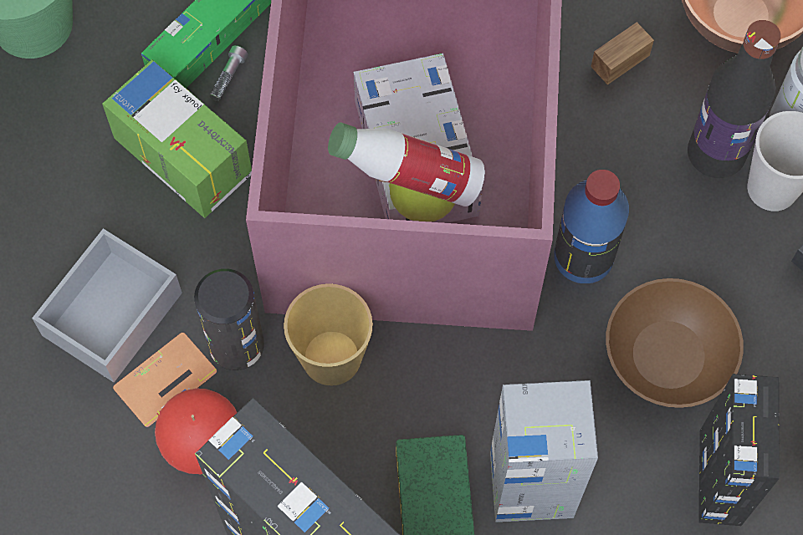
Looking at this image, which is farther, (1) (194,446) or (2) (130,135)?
(2) (130,135)

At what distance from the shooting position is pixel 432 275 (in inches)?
58.74

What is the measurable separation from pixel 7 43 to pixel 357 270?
0.466m

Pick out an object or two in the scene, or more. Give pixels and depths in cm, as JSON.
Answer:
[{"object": "card", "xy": [164, 378], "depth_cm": 158.4}, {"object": "bolt", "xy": [228, 71], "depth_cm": 169.6}]

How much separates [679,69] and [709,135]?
13.7 cm

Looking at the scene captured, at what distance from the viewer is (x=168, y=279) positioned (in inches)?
61.88

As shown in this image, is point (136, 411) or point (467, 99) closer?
point (136, 411)

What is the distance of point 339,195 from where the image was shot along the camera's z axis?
165.6cm

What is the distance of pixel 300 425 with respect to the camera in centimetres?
156.7

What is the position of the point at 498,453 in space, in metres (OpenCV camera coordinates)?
(0.085, 0.162, 1.449)

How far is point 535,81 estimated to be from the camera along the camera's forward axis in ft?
5.494

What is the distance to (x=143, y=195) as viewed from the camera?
1658 mm

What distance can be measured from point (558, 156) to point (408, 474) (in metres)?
0.376

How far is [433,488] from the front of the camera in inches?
59.14

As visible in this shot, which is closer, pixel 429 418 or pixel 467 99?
pixel 429 418

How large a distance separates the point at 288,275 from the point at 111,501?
26.9 cm

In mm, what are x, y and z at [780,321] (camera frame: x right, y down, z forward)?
(368, 52, 1609)

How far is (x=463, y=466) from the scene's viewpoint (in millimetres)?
1510
